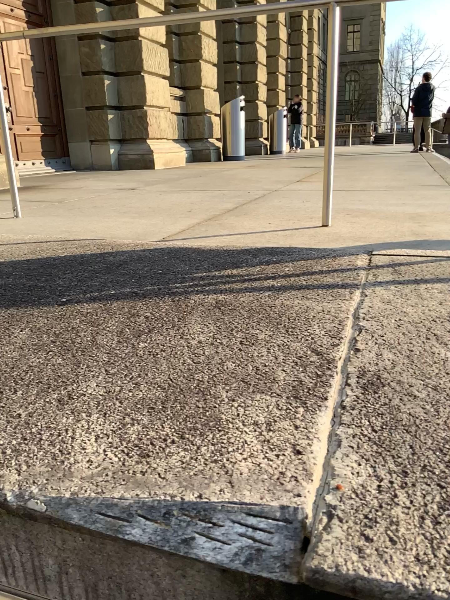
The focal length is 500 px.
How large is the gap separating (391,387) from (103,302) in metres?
0.71

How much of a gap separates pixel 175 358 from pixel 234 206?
2.57 m

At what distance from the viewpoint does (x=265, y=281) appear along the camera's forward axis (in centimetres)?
134

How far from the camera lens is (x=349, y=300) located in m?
1.16

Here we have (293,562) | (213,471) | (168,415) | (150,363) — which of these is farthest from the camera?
(150,363)

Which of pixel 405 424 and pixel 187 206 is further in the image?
pixel 187 206

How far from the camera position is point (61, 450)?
0.65 metres

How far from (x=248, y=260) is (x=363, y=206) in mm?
1639

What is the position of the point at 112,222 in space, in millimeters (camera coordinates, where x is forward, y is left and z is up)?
(2646, 593, 376)

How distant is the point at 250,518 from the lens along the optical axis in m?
0.54

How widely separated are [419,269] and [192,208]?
6.74 ft

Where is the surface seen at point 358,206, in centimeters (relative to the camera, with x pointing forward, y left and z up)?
(301, -81, 53)

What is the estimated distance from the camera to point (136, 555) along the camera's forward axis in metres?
0.73

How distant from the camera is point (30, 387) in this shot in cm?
82

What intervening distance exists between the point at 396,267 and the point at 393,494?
3.34 ft

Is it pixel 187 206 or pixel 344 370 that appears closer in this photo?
pixel 344 370

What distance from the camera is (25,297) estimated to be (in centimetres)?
126

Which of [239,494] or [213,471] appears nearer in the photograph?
[239,494]

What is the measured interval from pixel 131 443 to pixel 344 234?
5.35 ft

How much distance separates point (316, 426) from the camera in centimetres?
68

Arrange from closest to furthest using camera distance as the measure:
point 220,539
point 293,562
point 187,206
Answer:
point 293,562
point 220,539
point 187,206

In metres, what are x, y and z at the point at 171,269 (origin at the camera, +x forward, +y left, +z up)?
(1.50, 0.16, 0.07)

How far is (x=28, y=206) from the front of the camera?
344cm
